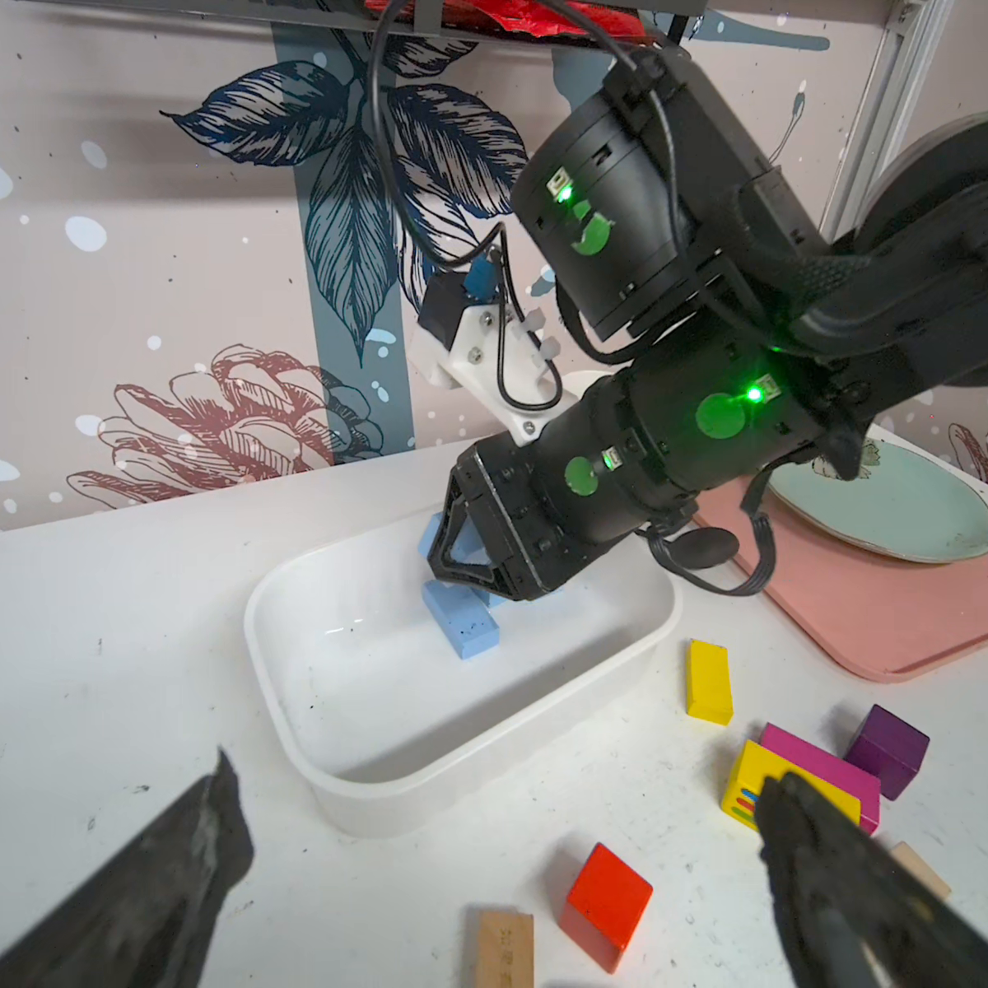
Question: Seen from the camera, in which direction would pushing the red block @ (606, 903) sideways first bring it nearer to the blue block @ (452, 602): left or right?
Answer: left

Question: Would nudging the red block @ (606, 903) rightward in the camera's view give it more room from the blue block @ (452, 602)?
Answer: yes

